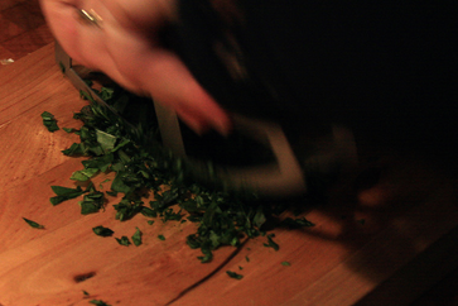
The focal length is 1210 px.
Q1. Now find how far the pile of chopped herbs seen at (155, 181) is from the knife seen at (254, 129). Roughly is fine.
A1. 7 centimetres

